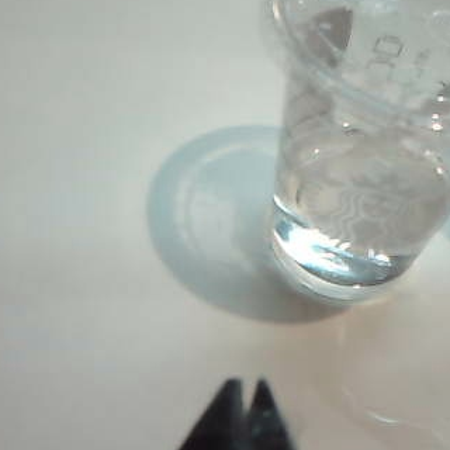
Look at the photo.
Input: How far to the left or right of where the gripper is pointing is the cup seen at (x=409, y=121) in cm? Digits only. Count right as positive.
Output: 3.4
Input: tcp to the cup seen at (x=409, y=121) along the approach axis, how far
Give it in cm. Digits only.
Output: 8.2
